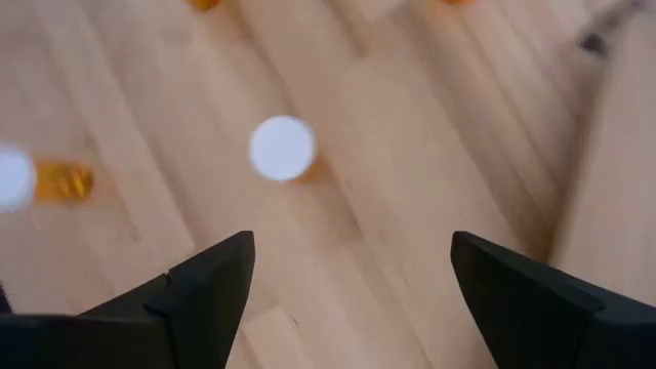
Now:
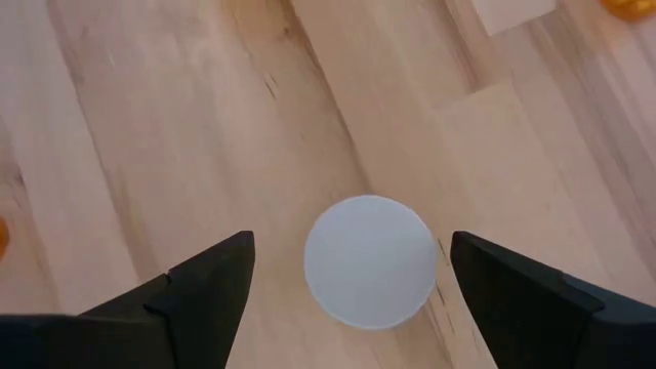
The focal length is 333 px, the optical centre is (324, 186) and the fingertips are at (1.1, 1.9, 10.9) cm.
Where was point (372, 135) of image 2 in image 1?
[300, 88]
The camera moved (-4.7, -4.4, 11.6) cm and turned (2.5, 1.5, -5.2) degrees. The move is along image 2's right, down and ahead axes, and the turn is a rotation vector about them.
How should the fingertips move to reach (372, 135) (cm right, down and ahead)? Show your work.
In image 1: (300, 88)
Lens distortion: small
With the camera's turn undone = (300, 88) rotated by (-2.5, -1.5, 5.2) degrees = (300, 101)
Parallax in x = 300 - 372 = -72 px
Pixels from centre = 300 - 324 = -24 px
Depth = (focal length * move right - pixels from centre * move ahead) / parallax = (333 * (-4.7) - (-24) * 11.6) / (-72) = (-1565.1 - (-278.4)) / (-72) = -1286.7 / (-72) = 17.9 cm
Right of the camera = (x - centre x) * depth / focal length = (372 - 324) * 17.9 / 333 = 2.6 cm
Down from the camera = (y - centre y) * depth / focal length = (135 - 186) * 17.9 / 333 = -2.7 cm
From the fingertips = (right, down, depth) - fingertips = (2.6, -2.7, 17.9) - (1.1, 1.9, 10.9) = (1.5, -4.6, 7.0) cm
Would closing now pinch that exact spot? no
